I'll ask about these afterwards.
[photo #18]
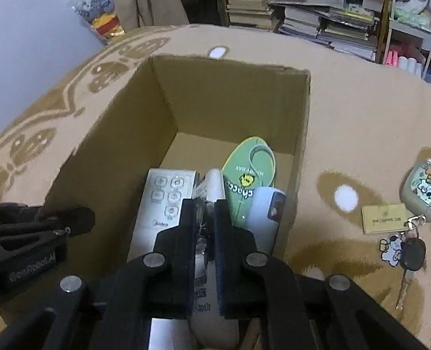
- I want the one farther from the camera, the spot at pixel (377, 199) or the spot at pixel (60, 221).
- the spot at pixel (377, 199)
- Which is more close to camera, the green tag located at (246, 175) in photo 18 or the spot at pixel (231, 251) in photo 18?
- the spot at pixel (231, 251) in photo 18
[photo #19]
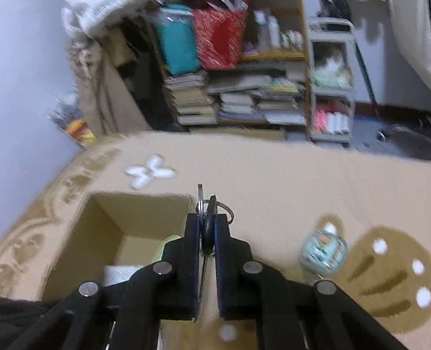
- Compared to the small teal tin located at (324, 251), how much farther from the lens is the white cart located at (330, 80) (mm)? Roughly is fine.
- approximately 586 mm
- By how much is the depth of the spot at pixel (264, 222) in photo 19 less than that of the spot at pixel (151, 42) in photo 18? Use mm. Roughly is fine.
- 152 mm
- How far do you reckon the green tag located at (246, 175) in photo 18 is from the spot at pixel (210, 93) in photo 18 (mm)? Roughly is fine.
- approximately 83 mm
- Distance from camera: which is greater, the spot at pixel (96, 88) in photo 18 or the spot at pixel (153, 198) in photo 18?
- the spot at pixel (96, 88) in photo 18
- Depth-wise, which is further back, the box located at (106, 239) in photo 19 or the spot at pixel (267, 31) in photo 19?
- the spot at pixel (267, 31) in photo 19
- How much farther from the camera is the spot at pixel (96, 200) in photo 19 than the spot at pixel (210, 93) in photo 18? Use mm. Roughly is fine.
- 46 mm
